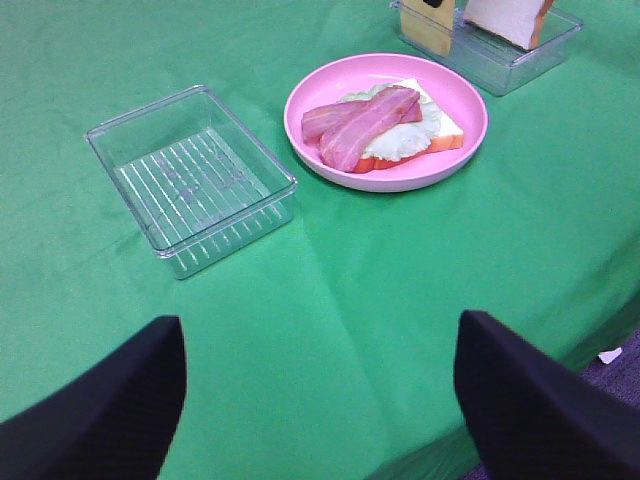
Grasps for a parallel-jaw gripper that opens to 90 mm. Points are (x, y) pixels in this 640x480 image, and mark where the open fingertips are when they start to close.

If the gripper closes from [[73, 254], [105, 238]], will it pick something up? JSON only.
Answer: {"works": false, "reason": "misses"}

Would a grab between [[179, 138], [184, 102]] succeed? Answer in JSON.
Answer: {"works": true}

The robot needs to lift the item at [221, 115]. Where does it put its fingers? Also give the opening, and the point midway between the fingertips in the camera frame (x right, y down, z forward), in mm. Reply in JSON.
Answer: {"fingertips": [[237, 179], [299, 166]], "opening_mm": 63, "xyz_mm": [-48, -44, 482]}

